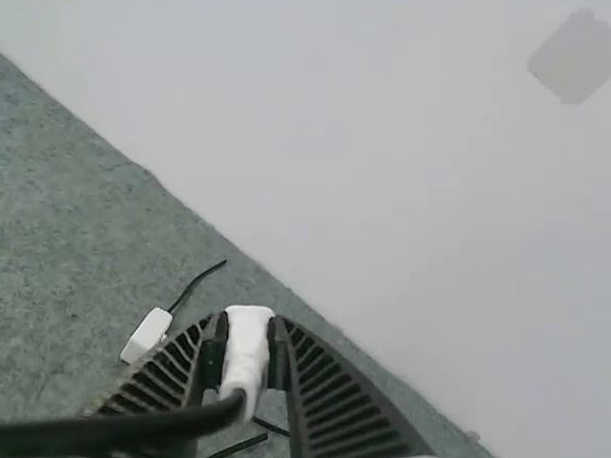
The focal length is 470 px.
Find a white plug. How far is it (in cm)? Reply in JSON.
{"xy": [247, 353], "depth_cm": 11.5}
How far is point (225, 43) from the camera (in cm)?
49.7
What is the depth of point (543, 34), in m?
0.39
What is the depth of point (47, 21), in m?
0.58
